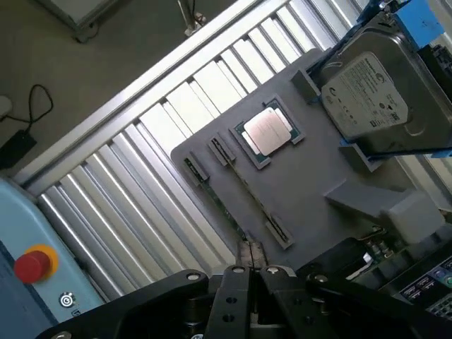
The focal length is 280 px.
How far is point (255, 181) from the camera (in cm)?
31.6
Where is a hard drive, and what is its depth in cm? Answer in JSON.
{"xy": [383, 100], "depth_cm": 20.9}
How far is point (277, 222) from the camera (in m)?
0.30
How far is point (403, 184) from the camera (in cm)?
31.4
